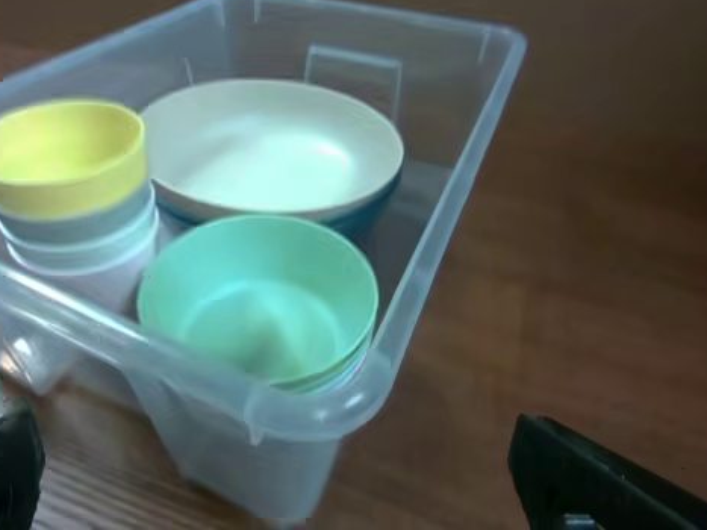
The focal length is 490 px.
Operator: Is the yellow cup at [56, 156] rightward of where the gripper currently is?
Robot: No
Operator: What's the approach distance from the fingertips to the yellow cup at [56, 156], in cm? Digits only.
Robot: 17
